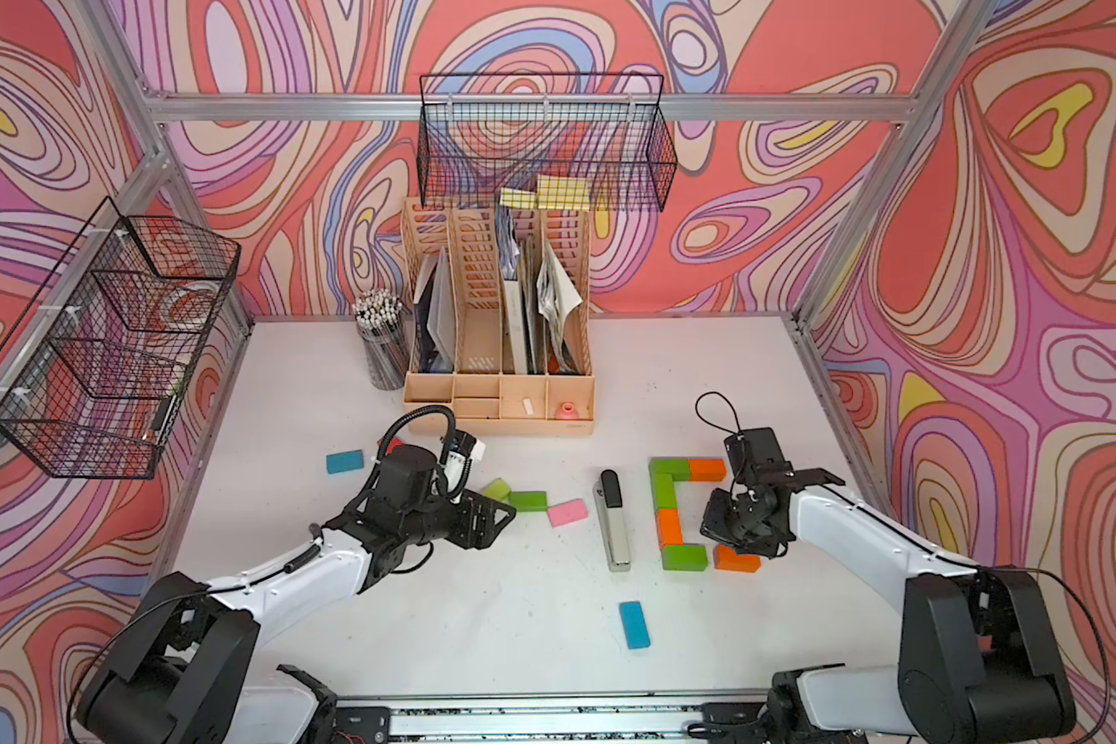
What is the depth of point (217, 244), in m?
0.86
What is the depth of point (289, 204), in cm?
106.0
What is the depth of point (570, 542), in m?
0.92
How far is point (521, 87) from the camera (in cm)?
91.9
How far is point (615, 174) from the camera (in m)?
1.03
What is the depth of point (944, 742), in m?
0.44
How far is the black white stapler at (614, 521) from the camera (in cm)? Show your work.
Edge pixels: (607, 469), (622, 573)
True size ≈ 15.6 cm
Apparent size = √((622 - 607)² + (573 - 469)²) = 105 px
Focal length ≈ 590 px
Depth = focal length × true size / apparent size = 590 × 15.6 / 105 = 87.7 cm
